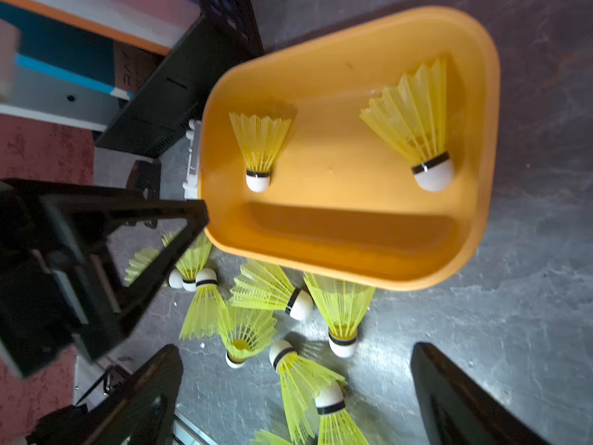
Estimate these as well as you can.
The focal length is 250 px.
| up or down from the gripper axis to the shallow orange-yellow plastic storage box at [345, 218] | down |
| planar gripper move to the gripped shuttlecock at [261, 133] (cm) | 3.5 left, then 4.7 up |
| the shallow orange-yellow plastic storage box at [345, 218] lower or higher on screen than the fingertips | higher |
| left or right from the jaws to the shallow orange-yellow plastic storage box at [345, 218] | right |
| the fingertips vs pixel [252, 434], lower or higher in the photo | higher |
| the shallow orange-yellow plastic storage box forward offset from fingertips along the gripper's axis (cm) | 15.4 |
